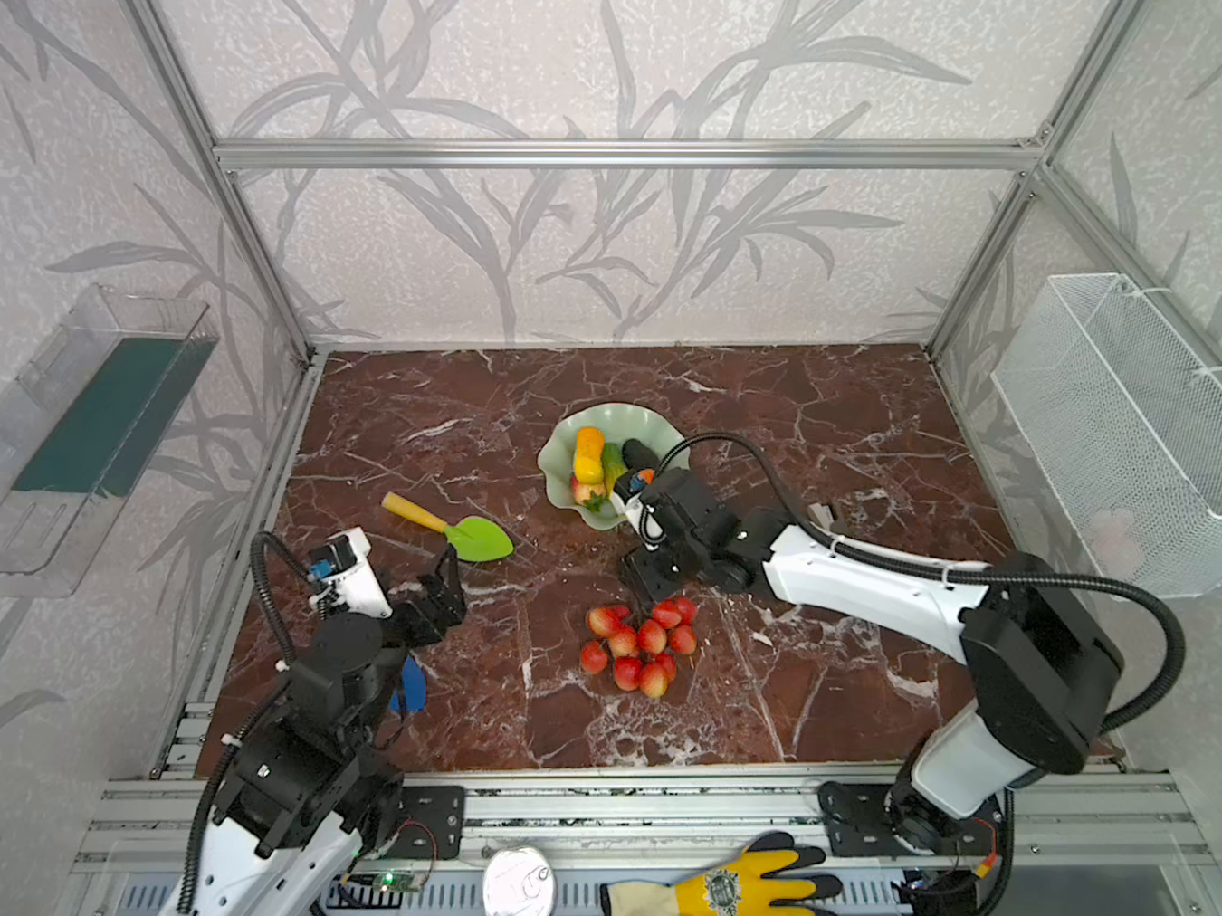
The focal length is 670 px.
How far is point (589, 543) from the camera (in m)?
0.983
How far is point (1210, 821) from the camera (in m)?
0.746
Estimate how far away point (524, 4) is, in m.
0.833
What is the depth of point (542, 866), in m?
0.681
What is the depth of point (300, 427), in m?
1.137
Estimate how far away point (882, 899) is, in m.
0.717
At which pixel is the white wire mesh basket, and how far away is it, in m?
(1140, 492), 0.802 m
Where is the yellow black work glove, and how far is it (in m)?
(756, 897), 0.693 m
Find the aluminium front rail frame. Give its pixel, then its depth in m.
(1091, 865), 0.739 m
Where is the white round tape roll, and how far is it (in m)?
(519, 882), 0.672 m
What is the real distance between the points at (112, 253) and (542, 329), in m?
0.664
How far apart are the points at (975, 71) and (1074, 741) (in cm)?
84.1
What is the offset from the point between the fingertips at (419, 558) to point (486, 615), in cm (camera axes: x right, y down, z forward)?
5.0, 11.4, 16.1
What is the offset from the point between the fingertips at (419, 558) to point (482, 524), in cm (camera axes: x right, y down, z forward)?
3.0, 0.5, 24.5
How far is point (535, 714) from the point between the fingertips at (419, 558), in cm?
25.9
